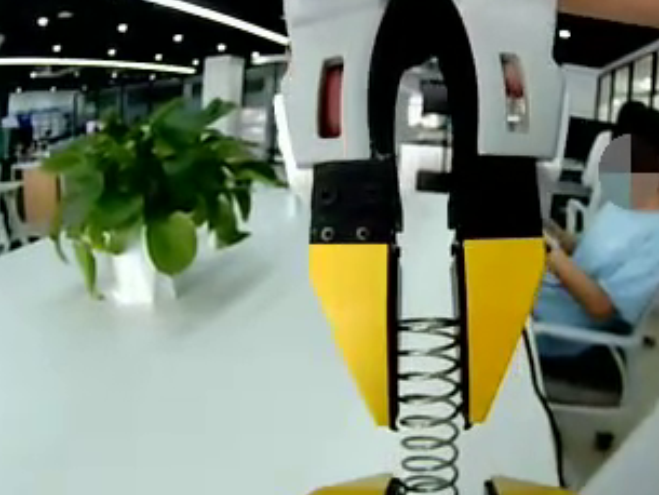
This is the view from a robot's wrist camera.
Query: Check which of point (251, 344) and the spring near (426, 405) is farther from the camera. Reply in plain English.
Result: Point (251, 344) is farther.
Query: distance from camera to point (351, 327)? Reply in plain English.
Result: Point (351, 327) sits about 11.1 centimeters away.
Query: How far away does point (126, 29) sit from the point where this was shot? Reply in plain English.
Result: That's 543.1 centimeters.
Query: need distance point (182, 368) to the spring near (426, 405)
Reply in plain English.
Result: They're about 43.5 centimeters apart.
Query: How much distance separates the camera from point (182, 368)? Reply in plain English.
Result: Its depth is about 49.1 centimeters.
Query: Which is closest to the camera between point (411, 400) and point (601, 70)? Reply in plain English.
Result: It looks like point (411, 400) is nearer.
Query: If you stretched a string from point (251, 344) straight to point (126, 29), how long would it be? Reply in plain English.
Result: Roughly 646.5 centimeters in a straight line.
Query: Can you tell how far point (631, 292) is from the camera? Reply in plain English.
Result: Close to 86.8 centimeters.
